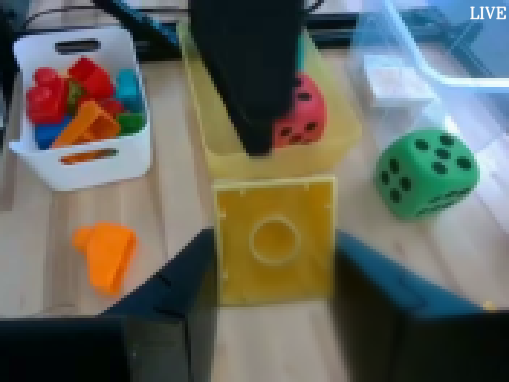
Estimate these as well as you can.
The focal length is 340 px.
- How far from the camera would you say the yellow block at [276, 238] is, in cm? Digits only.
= 8.7
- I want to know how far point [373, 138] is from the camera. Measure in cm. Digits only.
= 49.4
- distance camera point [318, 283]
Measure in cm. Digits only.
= 8.9
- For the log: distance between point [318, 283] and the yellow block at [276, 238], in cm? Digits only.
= 1.6
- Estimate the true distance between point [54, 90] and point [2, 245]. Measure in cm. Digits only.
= 18.4
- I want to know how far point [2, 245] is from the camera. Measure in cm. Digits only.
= 35.1
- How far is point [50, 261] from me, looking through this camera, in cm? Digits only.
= 34.8
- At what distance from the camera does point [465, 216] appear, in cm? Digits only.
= 43.4
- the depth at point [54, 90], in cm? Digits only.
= 39.9
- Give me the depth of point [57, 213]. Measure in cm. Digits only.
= 37.8
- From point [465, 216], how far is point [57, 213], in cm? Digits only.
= 48.5
